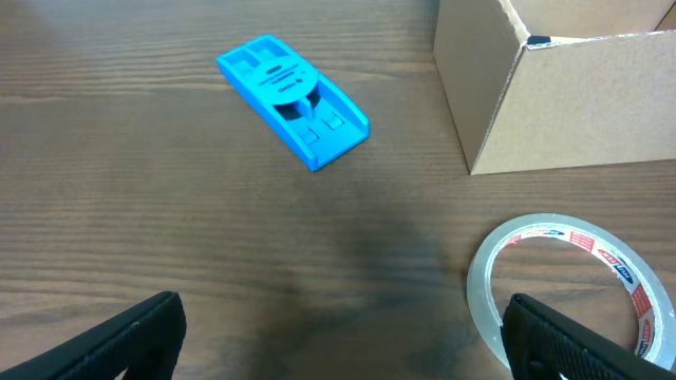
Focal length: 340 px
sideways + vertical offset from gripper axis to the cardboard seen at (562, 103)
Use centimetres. It's 11.5 cm to the right and 3.5 cm up.
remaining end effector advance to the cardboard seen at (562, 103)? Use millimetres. 107 mm more.
